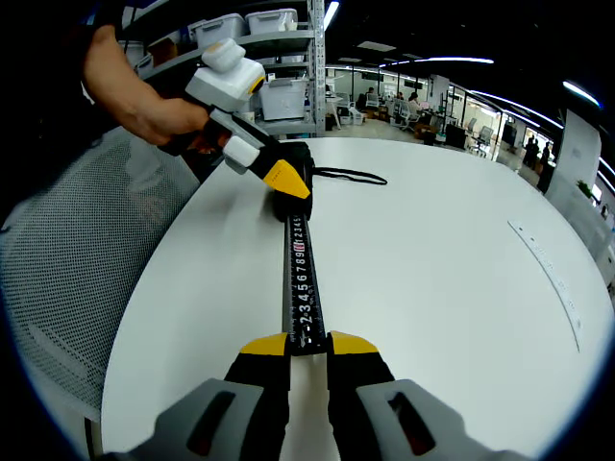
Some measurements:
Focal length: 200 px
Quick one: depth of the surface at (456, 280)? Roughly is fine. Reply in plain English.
By my estimate, the surface at (456, 280) is 17 centimetres from the camera.
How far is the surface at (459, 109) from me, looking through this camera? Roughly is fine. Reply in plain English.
The surface at (459, 109) sits 360 centimetres from the camera.
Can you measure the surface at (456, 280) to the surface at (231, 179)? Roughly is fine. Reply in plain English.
Straight-line distance, the surface at (456, 280) to the surface at (231, 179): 39 centimetres.
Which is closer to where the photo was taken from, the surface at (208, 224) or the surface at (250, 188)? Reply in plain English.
Of the surface at (208, 224) and the surface at (250, 188), nearest the camera position is the surface at (208, 224).
